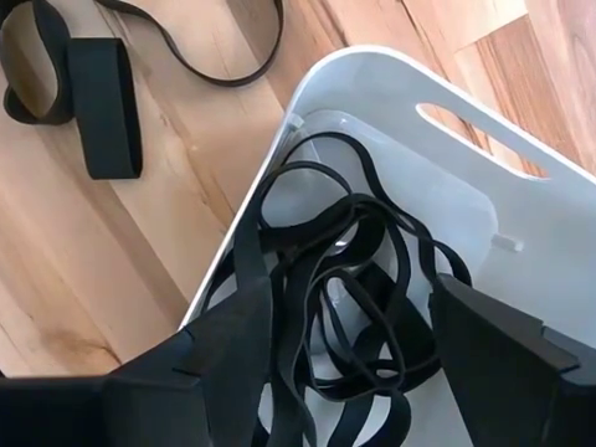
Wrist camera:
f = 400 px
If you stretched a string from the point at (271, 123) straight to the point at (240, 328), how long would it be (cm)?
14 cm
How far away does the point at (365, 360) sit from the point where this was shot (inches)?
8 in
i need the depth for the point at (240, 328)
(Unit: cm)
7 cm
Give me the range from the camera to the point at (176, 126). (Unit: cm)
19 cm
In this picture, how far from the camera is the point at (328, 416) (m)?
0.21 m
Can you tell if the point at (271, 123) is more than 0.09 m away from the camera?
yep
